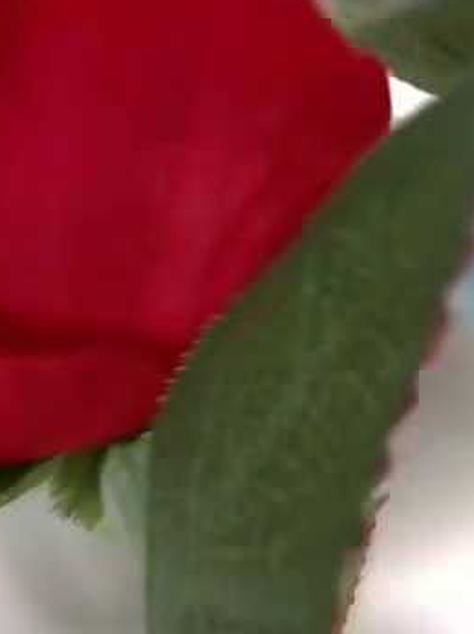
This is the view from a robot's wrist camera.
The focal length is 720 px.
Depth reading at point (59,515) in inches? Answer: roughly 4.6 inches
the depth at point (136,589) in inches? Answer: roughly 4.5 inches
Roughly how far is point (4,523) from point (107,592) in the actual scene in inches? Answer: roughly 0.8 inches
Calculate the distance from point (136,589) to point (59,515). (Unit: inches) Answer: roughly 0.7 inches
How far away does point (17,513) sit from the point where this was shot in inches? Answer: roughly 4.6 inches
